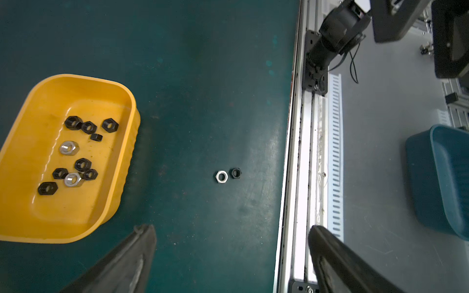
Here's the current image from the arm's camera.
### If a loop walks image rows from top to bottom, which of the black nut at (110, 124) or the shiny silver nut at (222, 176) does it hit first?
The black nut.

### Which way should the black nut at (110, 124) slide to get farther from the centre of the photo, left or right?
Left.

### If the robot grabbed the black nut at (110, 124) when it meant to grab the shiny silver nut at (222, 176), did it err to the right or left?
Left.

